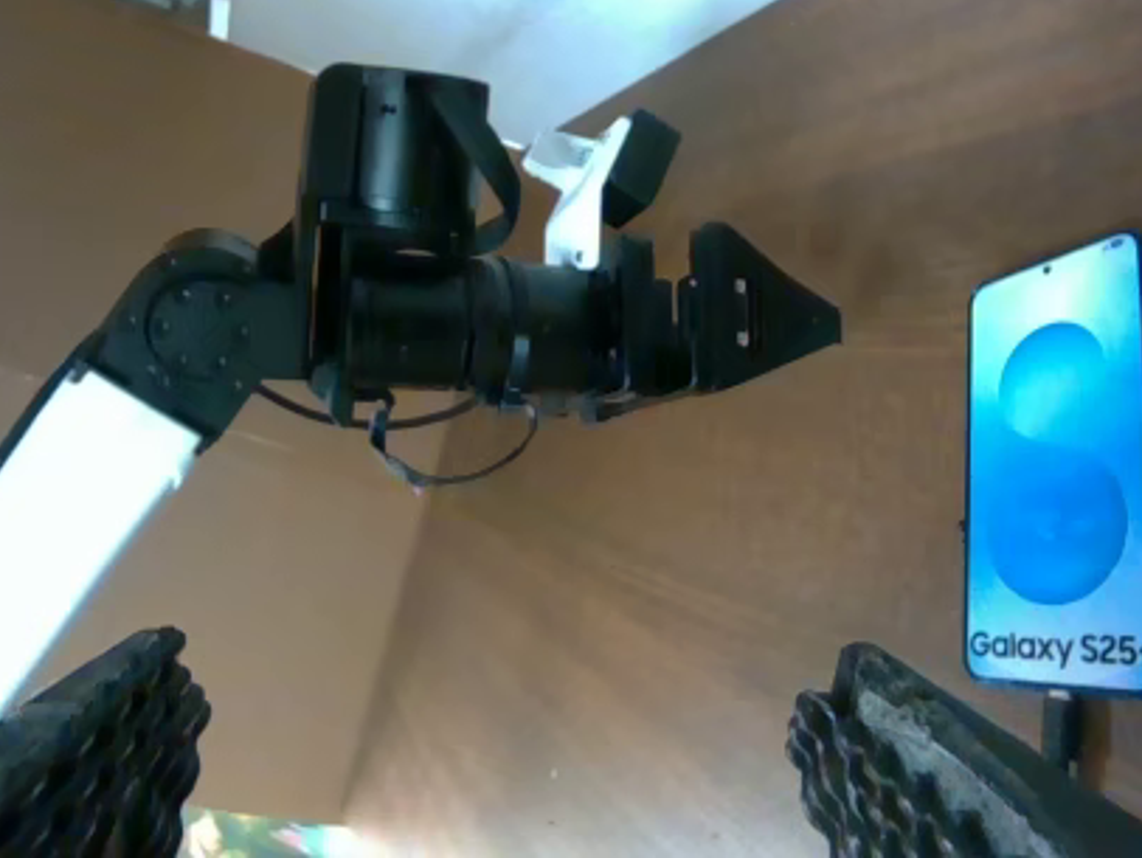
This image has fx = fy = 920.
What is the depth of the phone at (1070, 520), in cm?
32.9
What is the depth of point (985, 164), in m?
0.407
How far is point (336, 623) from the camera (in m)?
1.029
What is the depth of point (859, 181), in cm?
48.7
